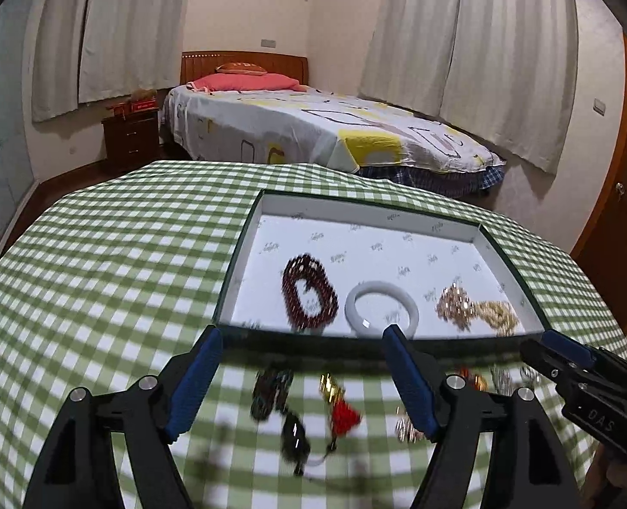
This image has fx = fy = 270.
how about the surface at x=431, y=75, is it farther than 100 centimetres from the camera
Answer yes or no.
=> Yes
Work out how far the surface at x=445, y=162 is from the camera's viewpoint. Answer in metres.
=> Its depth is about 0.86 metres.
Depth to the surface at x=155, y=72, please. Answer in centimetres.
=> I'd estimate 150 centimetres.
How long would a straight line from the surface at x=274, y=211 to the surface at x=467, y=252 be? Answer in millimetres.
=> Just about 280 millimetres.
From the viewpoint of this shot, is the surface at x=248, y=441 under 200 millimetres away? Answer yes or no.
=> Yes
